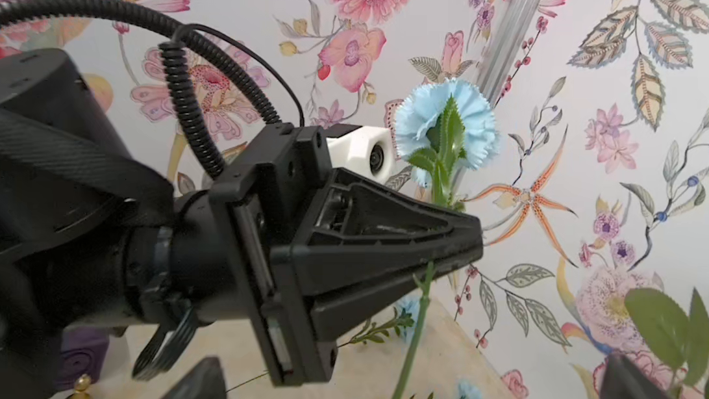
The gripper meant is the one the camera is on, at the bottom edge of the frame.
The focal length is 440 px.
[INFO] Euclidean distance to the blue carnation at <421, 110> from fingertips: 19 centimeters.
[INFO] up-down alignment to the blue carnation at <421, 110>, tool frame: 2 centimeters down.
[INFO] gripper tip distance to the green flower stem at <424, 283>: 9 centimeters.
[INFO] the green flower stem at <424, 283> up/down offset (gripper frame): 4 centimeters down.
